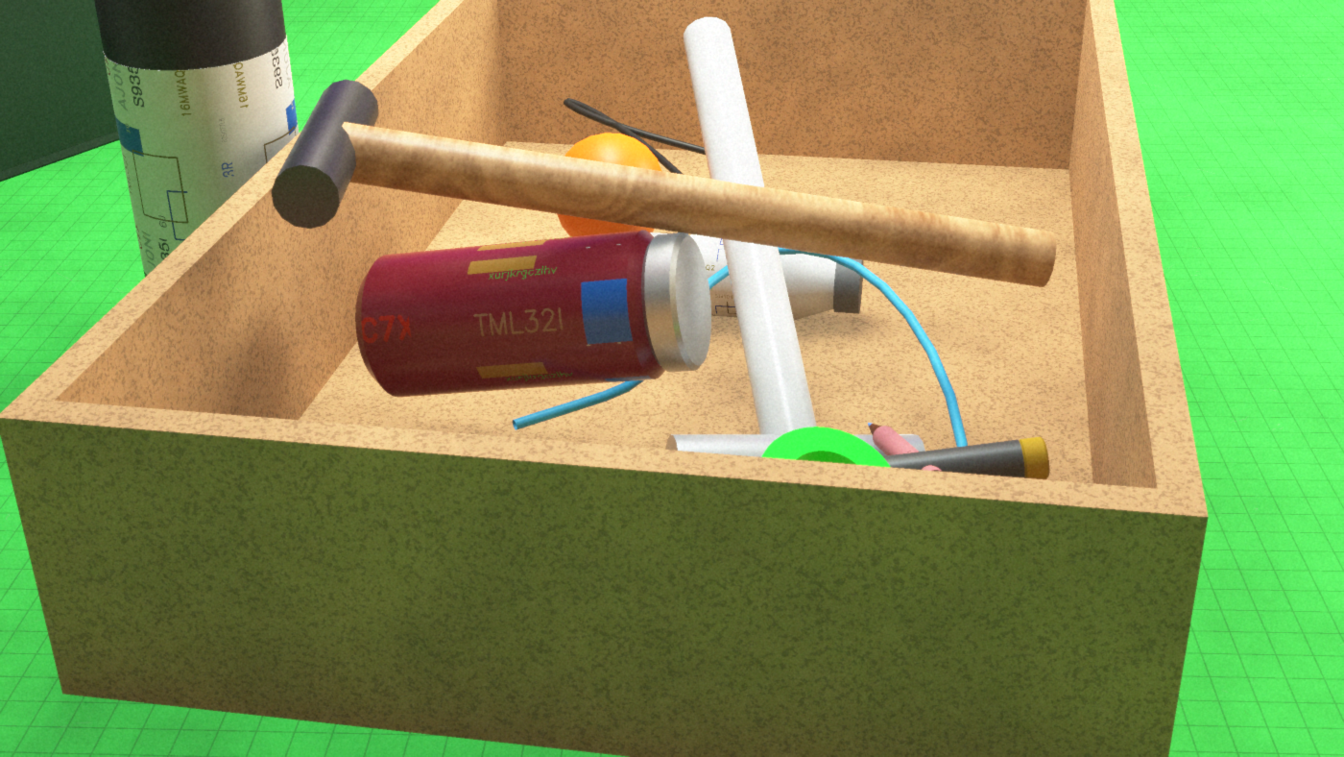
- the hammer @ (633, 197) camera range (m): 0.707
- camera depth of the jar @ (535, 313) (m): 0.710
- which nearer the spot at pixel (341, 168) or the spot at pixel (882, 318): spot at pixel (341, 168)
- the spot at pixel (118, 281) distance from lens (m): 0.949
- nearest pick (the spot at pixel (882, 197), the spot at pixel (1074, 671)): spot at pixel (1074, 671)
